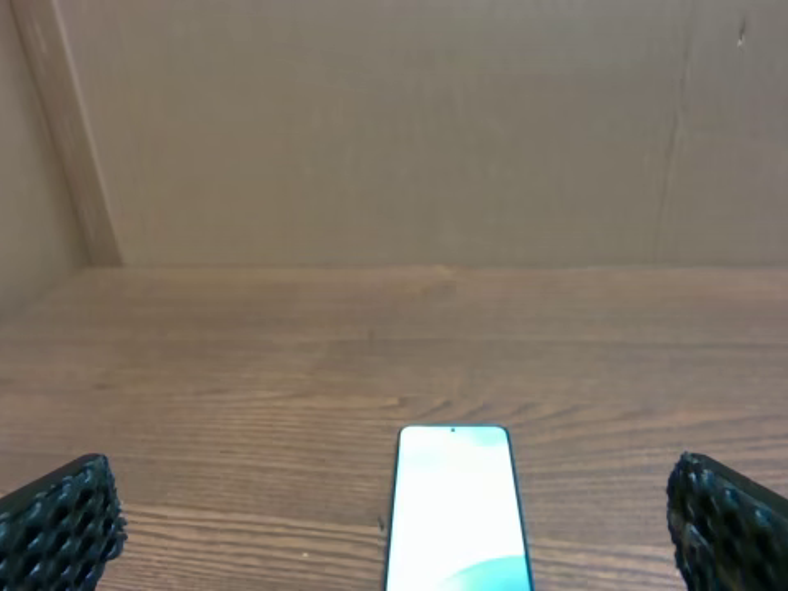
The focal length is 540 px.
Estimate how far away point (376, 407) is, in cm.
40.9
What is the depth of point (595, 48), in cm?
51.8
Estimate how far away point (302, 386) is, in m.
0.44
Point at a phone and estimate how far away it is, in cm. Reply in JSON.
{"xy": [455, 527], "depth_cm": 29.6}
